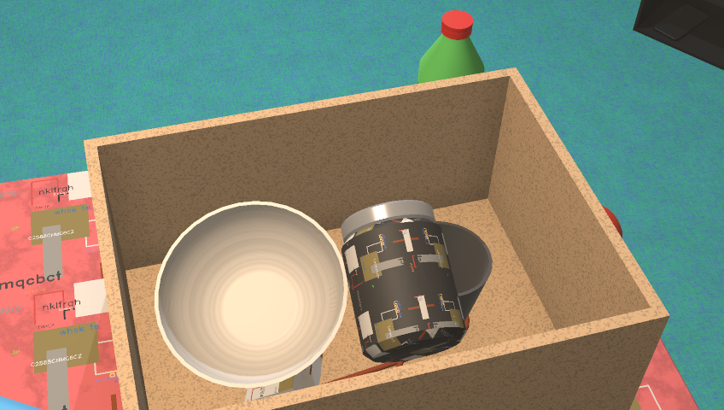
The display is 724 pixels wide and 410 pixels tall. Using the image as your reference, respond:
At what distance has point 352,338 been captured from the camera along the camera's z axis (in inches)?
35.93

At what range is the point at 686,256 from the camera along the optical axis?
195.2 centimetres

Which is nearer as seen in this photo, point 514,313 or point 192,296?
point 192,296

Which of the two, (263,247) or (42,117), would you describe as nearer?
(263,247)

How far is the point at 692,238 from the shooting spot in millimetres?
1985

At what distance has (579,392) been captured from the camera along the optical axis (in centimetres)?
78.0

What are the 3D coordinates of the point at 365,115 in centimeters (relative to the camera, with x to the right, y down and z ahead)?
(0.4, -8.2, 90.2)

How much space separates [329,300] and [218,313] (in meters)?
0.096

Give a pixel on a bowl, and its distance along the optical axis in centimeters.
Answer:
(251,294), 82.7 centimeters

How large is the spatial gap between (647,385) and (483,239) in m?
0.216

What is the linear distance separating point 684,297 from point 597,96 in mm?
590

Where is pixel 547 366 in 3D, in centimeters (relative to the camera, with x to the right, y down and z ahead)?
(13.9, 12.0, 73.5)

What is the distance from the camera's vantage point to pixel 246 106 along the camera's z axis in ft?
7.276

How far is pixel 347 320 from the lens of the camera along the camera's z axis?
926 mm

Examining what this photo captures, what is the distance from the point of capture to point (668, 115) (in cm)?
223.9

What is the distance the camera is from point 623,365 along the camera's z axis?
0.769 meters

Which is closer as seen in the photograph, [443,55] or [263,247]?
[263,247]

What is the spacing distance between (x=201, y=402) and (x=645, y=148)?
1538mm
